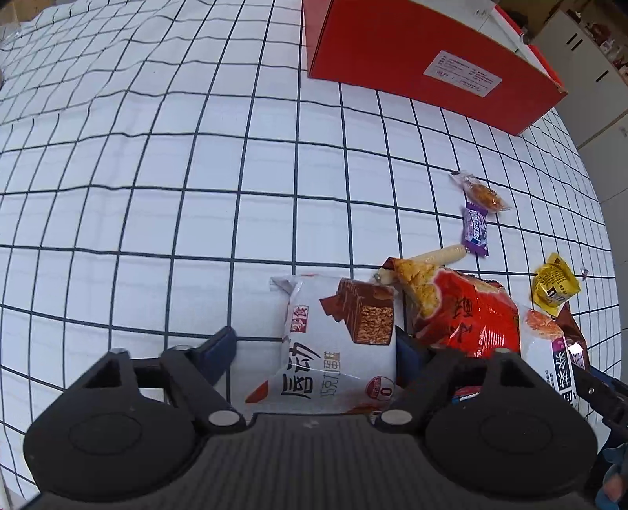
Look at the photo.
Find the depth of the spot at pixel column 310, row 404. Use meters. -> 0.113 m.
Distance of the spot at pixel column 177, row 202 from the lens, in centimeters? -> 17.6 cm.
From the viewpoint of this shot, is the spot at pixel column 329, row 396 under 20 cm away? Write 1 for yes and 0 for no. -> 1
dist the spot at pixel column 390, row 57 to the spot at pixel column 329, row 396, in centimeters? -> 25.3 cm.
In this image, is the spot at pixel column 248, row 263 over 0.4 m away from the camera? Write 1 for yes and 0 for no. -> 0
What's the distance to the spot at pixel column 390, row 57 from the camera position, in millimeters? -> 199 mm.
